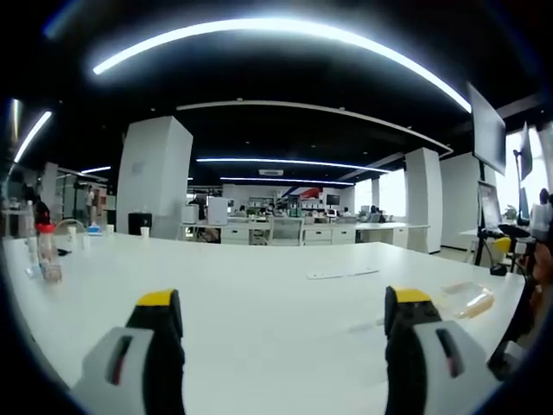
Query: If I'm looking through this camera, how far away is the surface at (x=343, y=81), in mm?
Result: 1960 mm
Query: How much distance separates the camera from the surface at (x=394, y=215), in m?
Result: 4.952 m
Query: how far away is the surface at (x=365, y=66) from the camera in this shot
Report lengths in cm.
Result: 158.2 cm
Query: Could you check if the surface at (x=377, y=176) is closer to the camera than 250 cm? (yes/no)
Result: No
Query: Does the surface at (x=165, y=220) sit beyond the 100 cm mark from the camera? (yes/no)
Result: Yes
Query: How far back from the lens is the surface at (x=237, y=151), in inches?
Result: 177.5 in
